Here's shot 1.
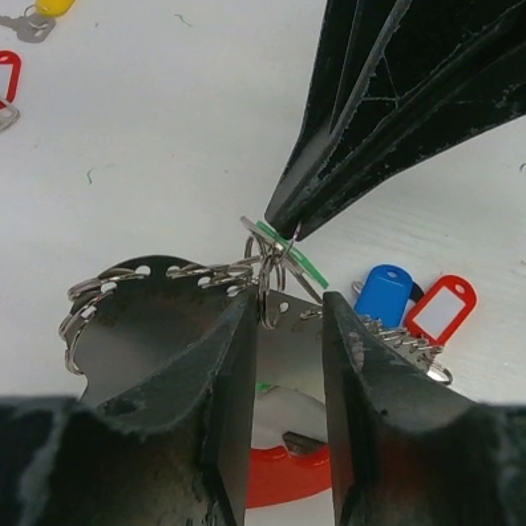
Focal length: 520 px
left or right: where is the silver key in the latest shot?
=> left
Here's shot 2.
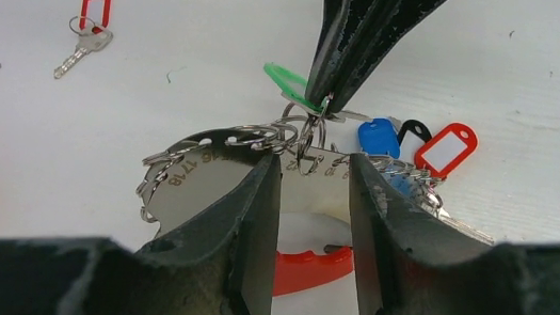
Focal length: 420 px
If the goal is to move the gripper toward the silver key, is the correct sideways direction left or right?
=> left
